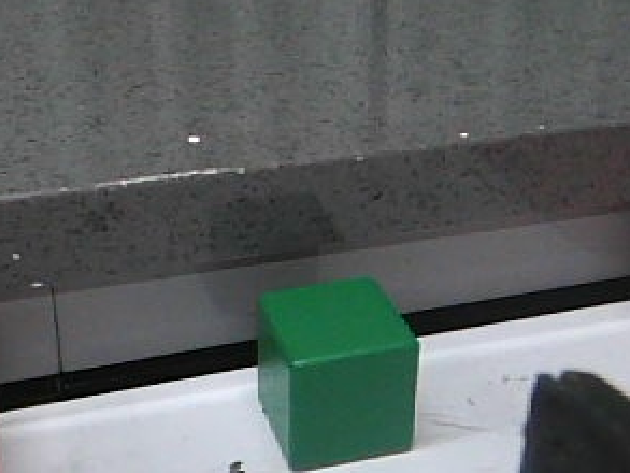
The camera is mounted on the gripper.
[INFO] which nearer the point at (308,323) vs the point at (508,278): The point at (308,323)
[INFO] the point at (108,246) range from camera: 398 millimeters
[INFO] nearer to lens (the point at (360,168) / the point at (392,31)): The point at (360,168)
[INFO] the point at (265,379) camera distance: 411 millimeters
[INFO] the point at (33,52) depth: 518 millimeters
